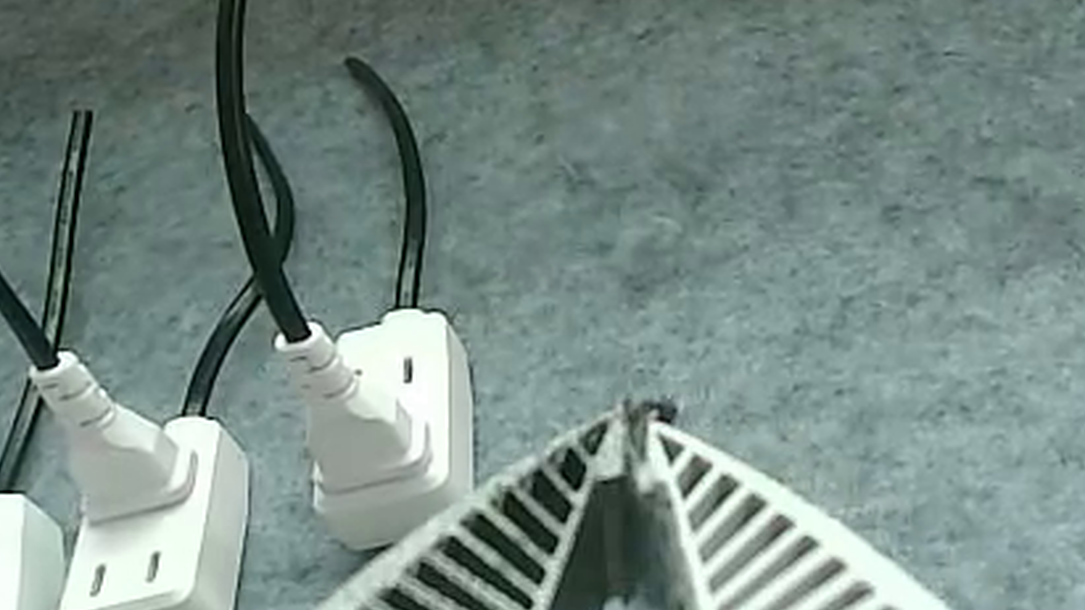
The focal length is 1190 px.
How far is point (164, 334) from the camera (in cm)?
31.7
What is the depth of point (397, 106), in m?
0.349
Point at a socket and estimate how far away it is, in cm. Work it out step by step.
Position in the image: (151, 579)
Edges: (80, 533), (240, 555)
Span in pixels = √((240 - 80)² + (555 - 533)²) = 162 px
Actual span ≈ 3.3 cm
Distance = focal length × actual span / span in pixels = 1190 × 3.3 / 162 = 24.2 cm
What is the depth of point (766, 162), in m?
0.308
